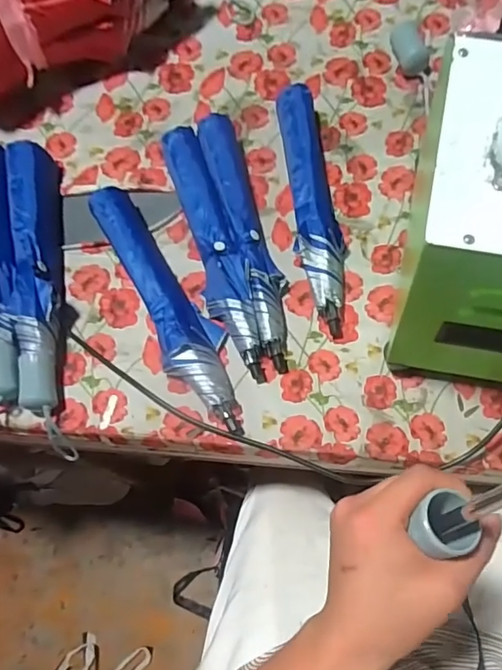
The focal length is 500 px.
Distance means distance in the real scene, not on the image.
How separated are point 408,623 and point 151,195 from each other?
24.07 inches

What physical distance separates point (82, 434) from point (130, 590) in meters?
0.782

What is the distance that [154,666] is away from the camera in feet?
3.511

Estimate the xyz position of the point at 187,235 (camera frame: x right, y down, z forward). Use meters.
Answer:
(-0.075, -0.114, 0.687)

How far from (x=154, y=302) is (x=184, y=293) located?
0.158 feet

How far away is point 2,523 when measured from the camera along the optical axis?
1.274 m

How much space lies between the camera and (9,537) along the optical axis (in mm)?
1267

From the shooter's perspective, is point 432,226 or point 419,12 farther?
point 419,12

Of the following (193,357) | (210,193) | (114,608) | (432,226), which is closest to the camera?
(432,226)

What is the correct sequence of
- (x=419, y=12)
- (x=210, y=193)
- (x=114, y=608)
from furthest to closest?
(x=114, y=608), (x=419, y=12), (x=210, y=193)

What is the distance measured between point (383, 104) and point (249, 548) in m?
0.620

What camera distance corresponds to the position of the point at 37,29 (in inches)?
28.39

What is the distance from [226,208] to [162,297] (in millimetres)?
136

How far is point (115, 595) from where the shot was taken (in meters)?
1.161

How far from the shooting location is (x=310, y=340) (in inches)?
23.65

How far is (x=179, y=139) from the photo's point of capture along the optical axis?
69.7 cm

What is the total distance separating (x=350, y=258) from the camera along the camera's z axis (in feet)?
2.107

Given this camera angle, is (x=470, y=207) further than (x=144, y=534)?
No

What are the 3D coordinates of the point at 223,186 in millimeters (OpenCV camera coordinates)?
(-28, -167, 662)

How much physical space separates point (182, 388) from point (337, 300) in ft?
0.689

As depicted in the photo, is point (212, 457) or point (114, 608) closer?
point (212, 457)

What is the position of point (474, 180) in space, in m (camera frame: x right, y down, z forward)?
(0.166, -0.109, 0.380)

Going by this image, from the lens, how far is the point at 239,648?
18.49 inches
